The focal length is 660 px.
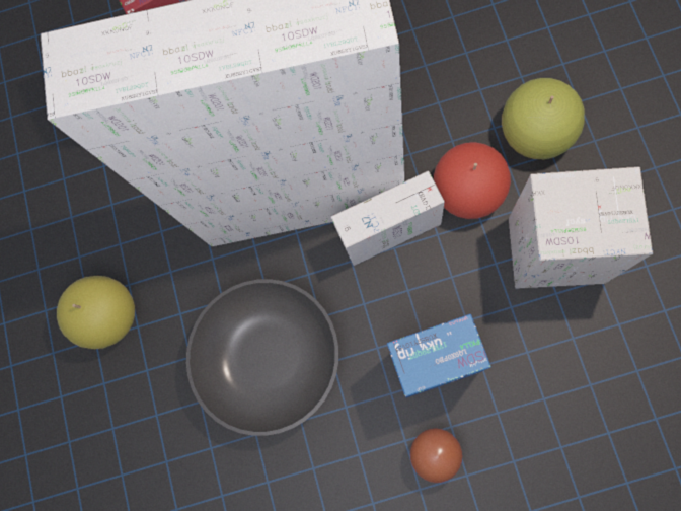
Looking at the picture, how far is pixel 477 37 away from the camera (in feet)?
2.10

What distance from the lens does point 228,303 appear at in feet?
1.92

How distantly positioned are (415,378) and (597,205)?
7.20 inches

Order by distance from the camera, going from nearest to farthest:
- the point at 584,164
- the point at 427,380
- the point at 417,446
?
the point at 427,380 < the point at 417,446 < the point at 584,164

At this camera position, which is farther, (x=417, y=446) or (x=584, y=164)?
(x=584, y=164)

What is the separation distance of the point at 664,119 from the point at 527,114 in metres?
0.15

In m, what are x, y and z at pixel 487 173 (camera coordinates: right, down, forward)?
(0.124, -0.068, 0.547)

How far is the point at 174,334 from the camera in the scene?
60.8 centimetres

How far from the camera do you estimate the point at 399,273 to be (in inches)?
23.54

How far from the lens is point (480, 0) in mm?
649

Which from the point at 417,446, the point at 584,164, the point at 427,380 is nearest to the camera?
the point at 427,380

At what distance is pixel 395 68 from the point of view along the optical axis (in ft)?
1.17

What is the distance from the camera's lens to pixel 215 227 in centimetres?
56.9

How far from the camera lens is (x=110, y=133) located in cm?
37.2

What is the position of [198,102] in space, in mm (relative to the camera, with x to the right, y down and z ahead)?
(-77, -82, 356)

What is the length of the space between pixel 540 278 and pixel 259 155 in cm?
25.5

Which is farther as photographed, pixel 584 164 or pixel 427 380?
pixel 584 164

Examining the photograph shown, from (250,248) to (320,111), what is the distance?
252 millimetres

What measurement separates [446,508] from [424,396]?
0.09 meters

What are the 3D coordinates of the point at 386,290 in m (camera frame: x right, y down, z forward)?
(0.042, 0.032, 0.596)

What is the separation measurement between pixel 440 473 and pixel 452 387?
0.08 m

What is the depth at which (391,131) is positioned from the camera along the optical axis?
438mm
